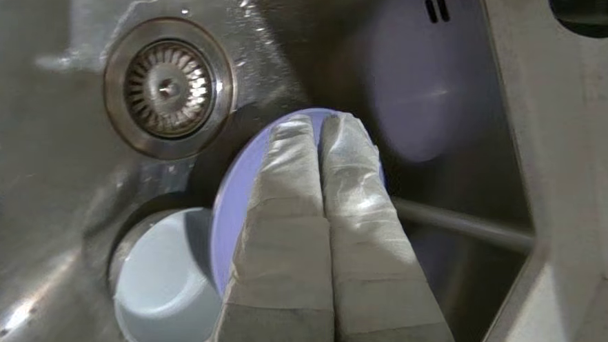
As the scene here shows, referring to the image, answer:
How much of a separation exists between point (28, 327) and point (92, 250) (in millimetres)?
68

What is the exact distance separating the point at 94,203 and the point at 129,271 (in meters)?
0.061

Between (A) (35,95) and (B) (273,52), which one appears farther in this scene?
(B) (273,52)

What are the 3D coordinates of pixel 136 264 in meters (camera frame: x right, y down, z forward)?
(-0.137, 0.076, 0.354)

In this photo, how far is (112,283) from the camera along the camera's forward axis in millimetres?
347

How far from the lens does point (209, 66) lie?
39.8 cm

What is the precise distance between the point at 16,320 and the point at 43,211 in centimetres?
7.9

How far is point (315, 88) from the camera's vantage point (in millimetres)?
459

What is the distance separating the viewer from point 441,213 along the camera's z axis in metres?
0.470

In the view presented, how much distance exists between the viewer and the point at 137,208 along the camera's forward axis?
36.3cm

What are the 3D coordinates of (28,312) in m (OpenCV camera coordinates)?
(-0.200, 0.102, 0.308)

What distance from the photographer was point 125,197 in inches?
14.01

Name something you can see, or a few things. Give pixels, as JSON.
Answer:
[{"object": "plate", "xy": [234, 198]}]

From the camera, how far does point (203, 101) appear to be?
397 millimetres

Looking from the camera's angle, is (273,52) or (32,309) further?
(273,52)

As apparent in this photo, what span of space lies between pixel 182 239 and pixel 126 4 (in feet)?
0.659

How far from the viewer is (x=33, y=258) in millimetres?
309
